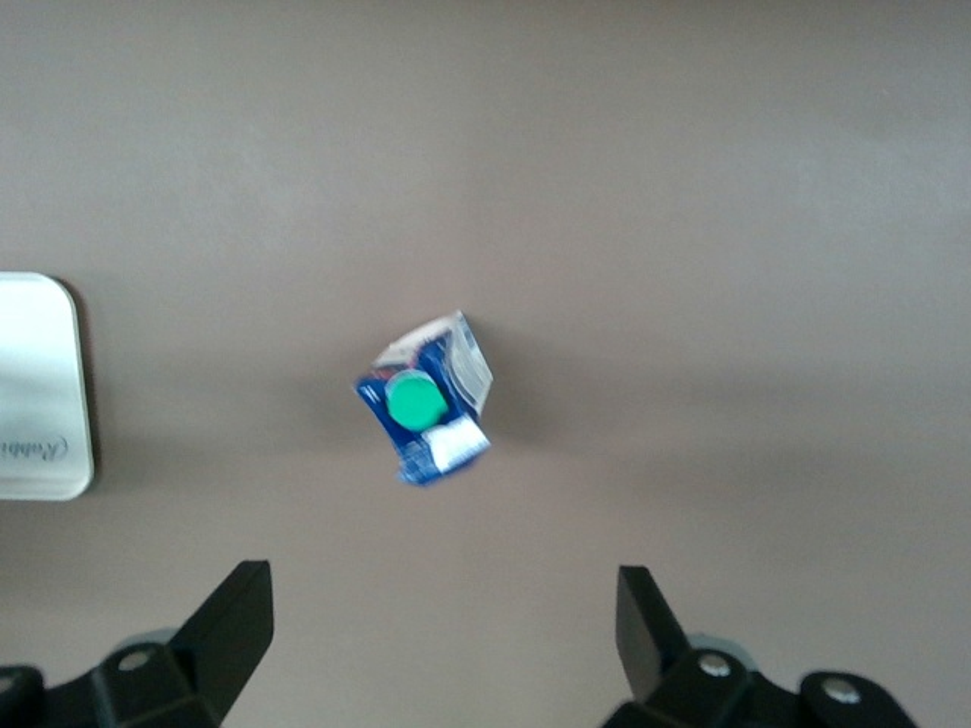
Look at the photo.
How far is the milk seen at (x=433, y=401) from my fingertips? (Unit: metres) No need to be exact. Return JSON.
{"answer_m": 0.22}
